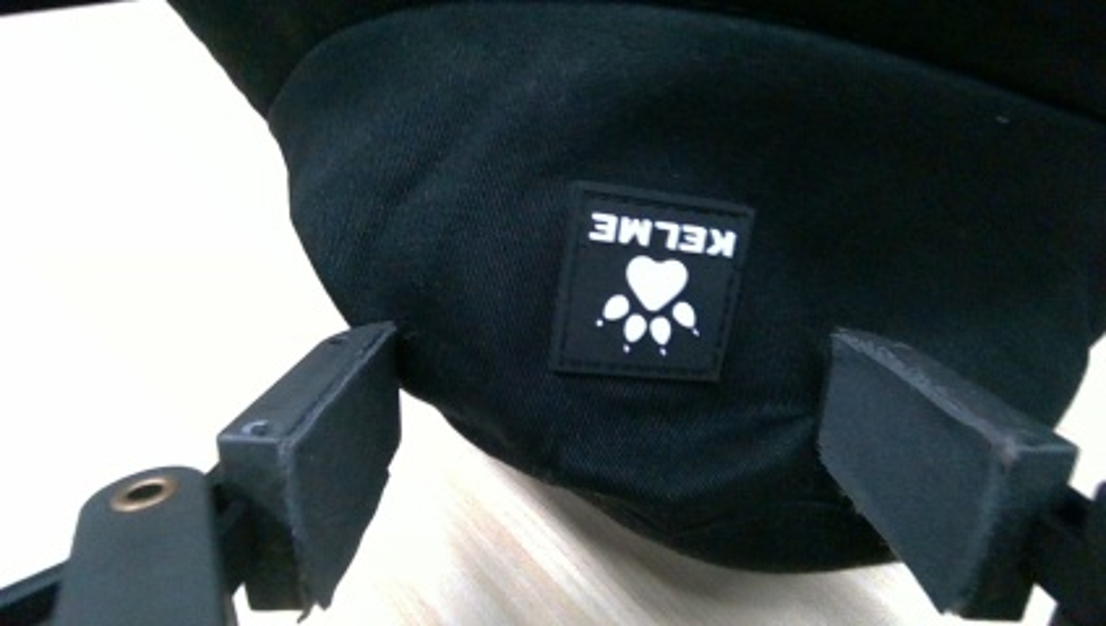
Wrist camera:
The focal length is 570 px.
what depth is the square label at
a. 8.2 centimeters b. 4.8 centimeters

a. 8.2 centimeters

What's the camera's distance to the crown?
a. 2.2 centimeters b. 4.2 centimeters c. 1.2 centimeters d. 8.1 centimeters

d. 8.1 centimeters

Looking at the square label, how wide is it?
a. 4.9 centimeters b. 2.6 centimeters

b. 2.6 centimeters

